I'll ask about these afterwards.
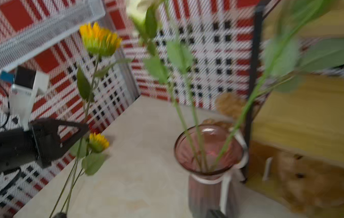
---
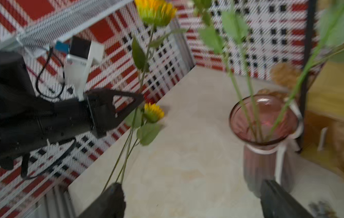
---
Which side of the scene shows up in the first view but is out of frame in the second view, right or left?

Right

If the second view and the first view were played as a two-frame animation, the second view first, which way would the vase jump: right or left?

Left

